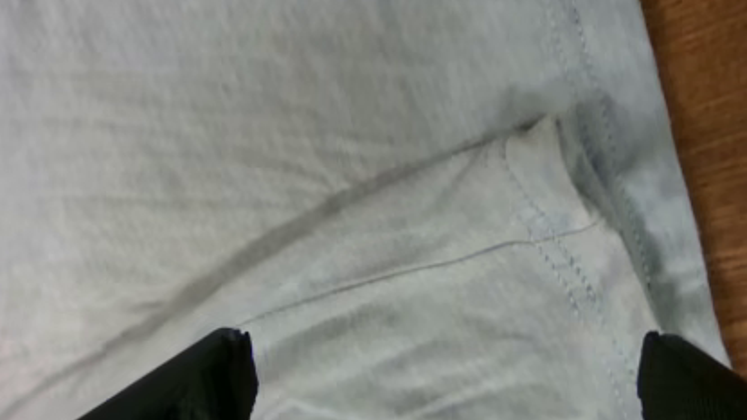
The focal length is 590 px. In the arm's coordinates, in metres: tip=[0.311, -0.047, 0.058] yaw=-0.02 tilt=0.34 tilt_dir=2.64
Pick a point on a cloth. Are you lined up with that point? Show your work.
Cloth: pixel (245, 22)
Going straight down, the gripper lands at: (523, 207)
Error right in the picture ≈ -0.085 m
Error up in the picture ≈ 0.046 m
Picture right, in the arm's axes = (cos(yaw), sin(yaw)) = (cos(-0.02), sin(-0.02)) = (1.000, -0.020)
Picture up, in the arm's axes = (-sin(yaw), cos(yaw)) = (0.020, 1.000)
Move = error right × picture right + error up × picture up = -0.085 × (1.000, -0.020) + 0.046 × (0.020, 1.000) = (-0.084, 0.048) m
Target = tip + move = (0.311, -0.047) + (-0.084, 0.048) = (0.227, 0.001) m
Length of the move = √((-0.084)² + 0.048²) = 0.097 m
Lined up (within 0.02 m)? 0.097 ≥ 0.02, so no
